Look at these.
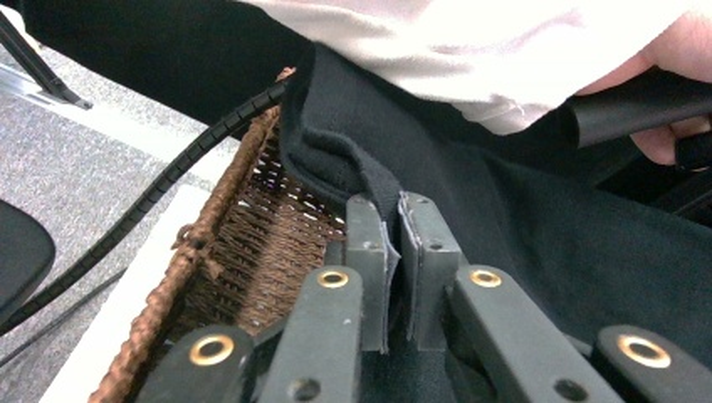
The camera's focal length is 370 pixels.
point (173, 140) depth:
116.8 cm
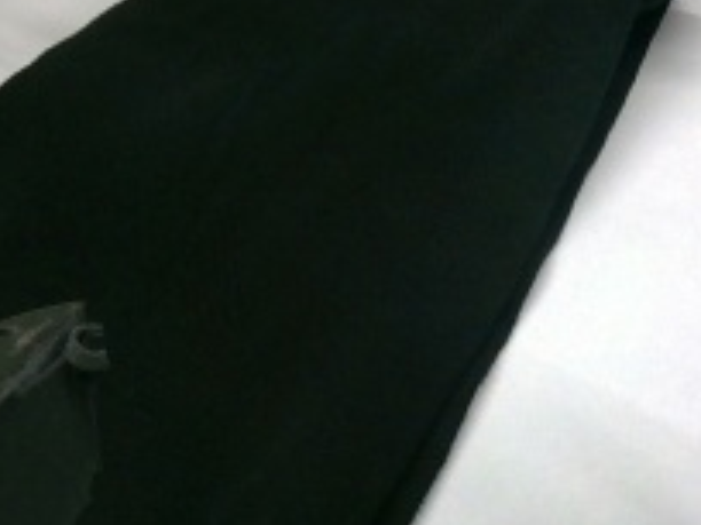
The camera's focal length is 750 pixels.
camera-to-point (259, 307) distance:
18.6 cm
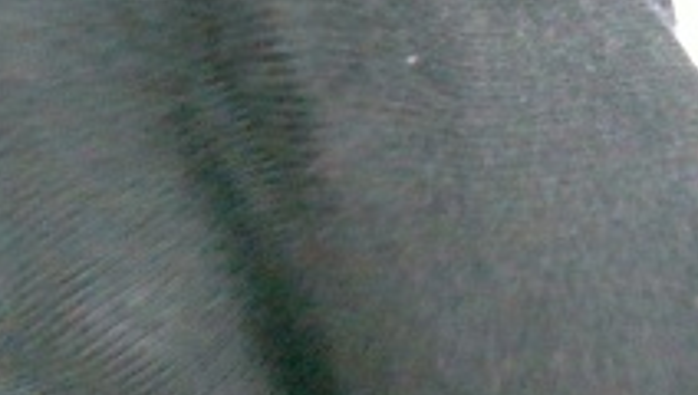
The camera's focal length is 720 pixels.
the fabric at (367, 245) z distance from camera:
5.8 cm
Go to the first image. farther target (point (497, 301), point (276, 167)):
Point (276, 167)
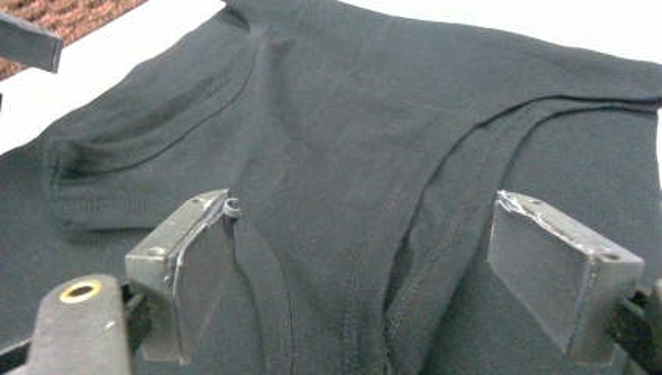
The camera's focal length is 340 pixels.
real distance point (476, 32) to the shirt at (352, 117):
14.7 cm
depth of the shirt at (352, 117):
22.6 cm
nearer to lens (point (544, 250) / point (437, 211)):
Point (544, 250)
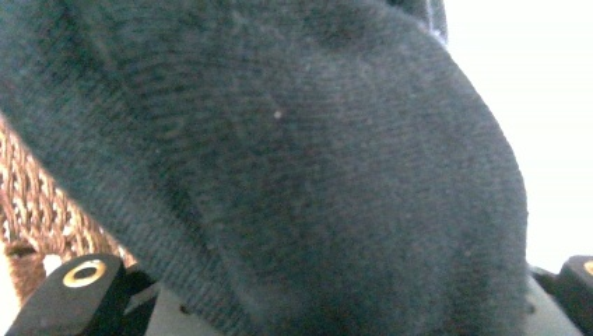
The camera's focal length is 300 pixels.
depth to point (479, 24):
36.9 cm
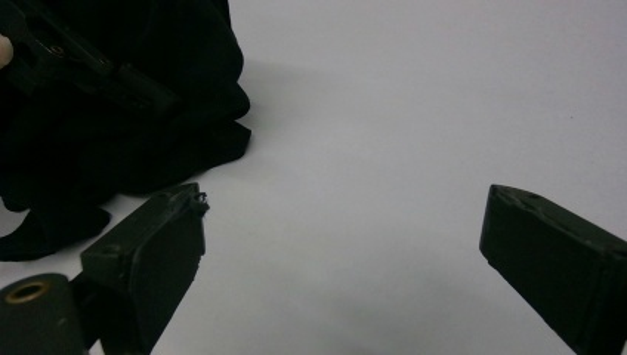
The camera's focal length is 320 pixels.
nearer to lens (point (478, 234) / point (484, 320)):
Point (484, 320)
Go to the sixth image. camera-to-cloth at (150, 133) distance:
18.6 cm
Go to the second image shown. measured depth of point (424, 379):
17.3 cm
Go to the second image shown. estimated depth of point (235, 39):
25.3 cm
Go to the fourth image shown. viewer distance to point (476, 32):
28.1 cm
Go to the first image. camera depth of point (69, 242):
86.9 cm
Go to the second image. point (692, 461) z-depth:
15.8 cm
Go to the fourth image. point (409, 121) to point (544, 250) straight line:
15.6 cm
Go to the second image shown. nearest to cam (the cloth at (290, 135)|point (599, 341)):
Point (599, 341)
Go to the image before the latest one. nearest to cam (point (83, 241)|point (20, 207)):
Point (20, 207)
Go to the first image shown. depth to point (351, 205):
10.9 cm
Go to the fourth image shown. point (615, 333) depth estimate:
6.4 cm
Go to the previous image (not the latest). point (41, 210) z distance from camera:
23.4 cm
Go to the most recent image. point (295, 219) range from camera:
19.0 cm
